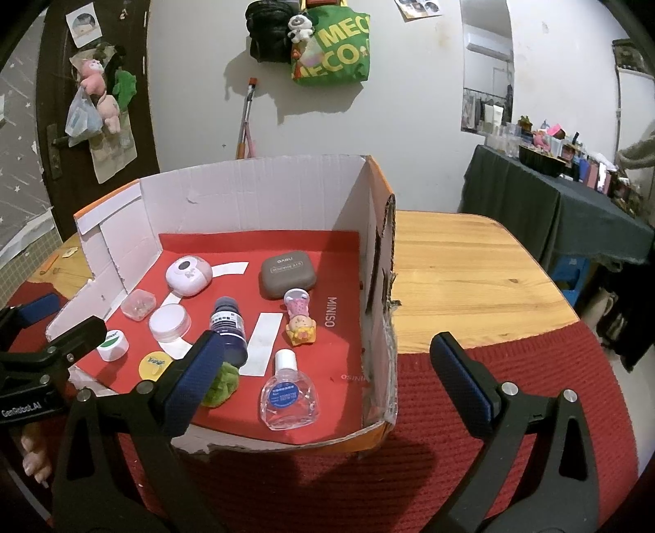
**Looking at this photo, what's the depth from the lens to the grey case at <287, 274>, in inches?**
8.7

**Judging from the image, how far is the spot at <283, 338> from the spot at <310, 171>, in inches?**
6.0

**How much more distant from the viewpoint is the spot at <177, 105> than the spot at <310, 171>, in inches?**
32.9

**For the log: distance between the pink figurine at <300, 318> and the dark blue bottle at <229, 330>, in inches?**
2.0

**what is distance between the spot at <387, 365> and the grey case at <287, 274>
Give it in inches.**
5.2

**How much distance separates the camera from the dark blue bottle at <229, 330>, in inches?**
6.2

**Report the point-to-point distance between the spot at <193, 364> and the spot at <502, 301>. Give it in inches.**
10.5

